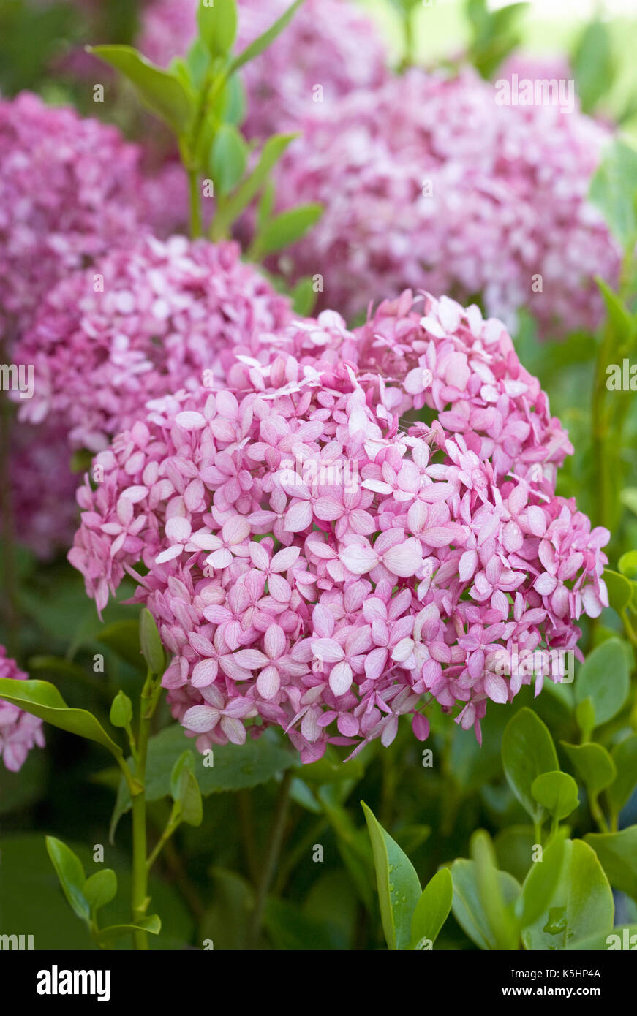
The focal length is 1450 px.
Taking depth into account, what's the distance between the green leaf located at (208,778) and the point at (357,503)? Roughly is fine.

approximately 90 mm

500 mm — is the green stem located at (140,810) closer than that to the camera?

yes

Compare the depth of the glossy green leaf located at (393,884) and the point at (496,172). Which is farther?

the point at (496,172)

How far is the green leaf located at (208,778) from where the picture was taken? Roughly is fine.

approximately 371 mm

Let me check the distance from the green stem located at (140,810) to the glossy green leaf located at (393,884). Roughly is fine.

approximately 61 mm

Where along the depth axis is the point at (420,133), counting from the camera? Roughly is fine.

approximately 529 mm

